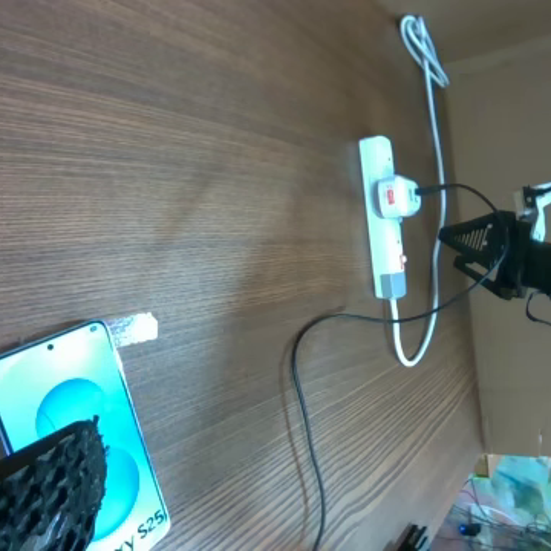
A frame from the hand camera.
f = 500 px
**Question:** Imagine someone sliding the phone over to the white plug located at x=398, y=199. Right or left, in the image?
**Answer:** right

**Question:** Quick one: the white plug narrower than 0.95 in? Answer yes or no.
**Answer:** no

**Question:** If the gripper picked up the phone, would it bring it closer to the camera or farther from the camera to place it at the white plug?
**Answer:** farther

